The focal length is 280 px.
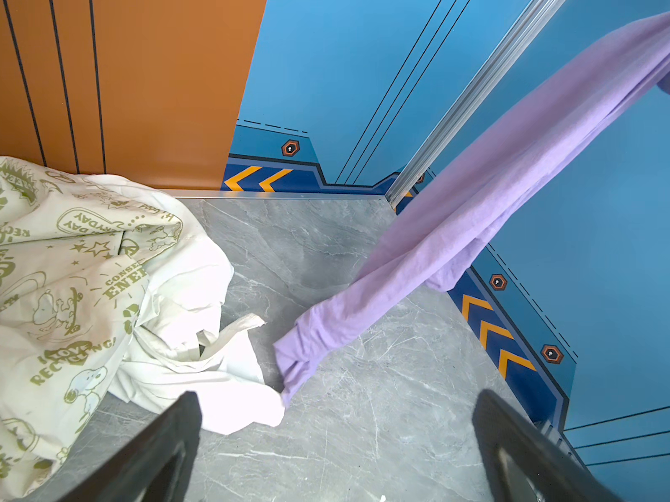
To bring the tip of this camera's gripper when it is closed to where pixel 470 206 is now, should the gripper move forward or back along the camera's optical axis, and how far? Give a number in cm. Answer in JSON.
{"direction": "forward", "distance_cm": 20.5}

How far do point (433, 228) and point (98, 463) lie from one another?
17.48 inches

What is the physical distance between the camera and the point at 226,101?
0.500 m

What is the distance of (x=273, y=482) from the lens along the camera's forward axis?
37.7 cm

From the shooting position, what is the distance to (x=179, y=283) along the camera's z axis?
39.6 cm

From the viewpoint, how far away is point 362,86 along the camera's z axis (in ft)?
1.985

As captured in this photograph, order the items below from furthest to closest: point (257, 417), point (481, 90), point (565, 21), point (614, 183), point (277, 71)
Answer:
point (481, 90), point (565, 21), point (614, 183), point (277, 71), point (257, 417)

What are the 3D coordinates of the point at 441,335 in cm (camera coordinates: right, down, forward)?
(26.7, 19.5, 69.6)

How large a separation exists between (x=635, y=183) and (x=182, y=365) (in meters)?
0.851

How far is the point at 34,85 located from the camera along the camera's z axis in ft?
1.226

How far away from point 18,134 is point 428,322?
81.1 cm

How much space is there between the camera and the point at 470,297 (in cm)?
83.3

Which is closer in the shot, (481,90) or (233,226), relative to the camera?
(233,226)

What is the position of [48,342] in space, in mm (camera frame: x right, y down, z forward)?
(-257, 77, 259)

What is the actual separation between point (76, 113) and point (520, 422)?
59.7 cm

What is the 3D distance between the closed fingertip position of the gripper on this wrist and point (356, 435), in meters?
0.434

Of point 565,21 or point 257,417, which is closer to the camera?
point 257,417

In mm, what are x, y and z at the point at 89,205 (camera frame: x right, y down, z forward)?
(-304, -54, 355)

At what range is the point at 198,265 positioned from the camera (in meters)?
0.421

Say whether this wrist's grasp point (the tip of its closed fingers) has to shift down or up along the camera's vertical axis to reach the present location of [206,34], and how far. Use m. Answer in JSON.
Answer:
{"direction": "up", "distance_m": 0.347}

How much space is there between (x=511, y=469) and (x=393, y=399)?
498 millimetres

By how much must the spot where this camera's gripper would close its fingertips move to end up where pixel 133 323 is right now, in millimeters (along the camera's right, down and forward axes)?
(-212, 22, 206)

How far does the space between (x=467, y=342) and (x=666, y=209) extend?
45.9cm

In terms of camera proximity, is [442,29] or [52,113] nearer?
[52,113]

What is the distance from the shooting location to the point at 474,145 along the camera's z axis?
329mm

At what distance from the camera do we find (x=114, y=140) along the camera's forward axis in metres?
0.470

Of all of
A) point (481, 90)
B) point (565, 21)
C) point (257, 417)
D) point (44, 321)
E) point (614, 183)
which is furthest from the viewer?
point (481, 90)
